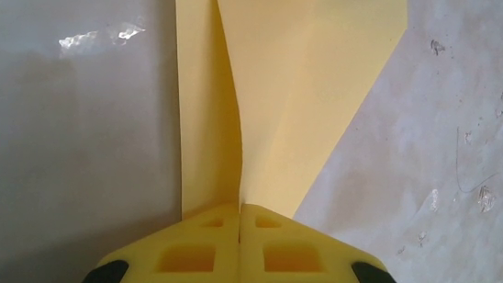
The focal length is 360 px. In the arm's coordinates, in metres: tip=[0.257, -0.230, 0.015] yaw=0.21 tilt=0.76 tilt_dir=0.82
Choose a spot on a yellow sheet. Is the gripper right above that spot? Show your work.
Yellow sheet: pixel (313, 10)
Where the gripper would land: (233, 219)
Error right in the image ≈ 0.028 m
Error up in the image ≈ 0.058 m
Image right, in the arm's axes = (cos(yaw), sin(yaw)) = (cos(0.21), sin(0.21)) = (0.978, 0.208)
Image up, in the arm's axes = (-sin(yaw), cos(yaw)) = (-0.208, 0.978)
Move = error right × image right + error up × image up = 0.028 × (0.978, 0.208) + 0.058 × (-0.208, 0.978) = (0.015, 0.063) m
Goal = tip + move = (0.257, -0.230) + (0.015, 0.063) = (0.272, -0.167) m
Distance to move = √(0.015² + 0.063²) = 0.065 m
Lined up (within 0.02 m)? 0.065 ≥ 0.02, so no
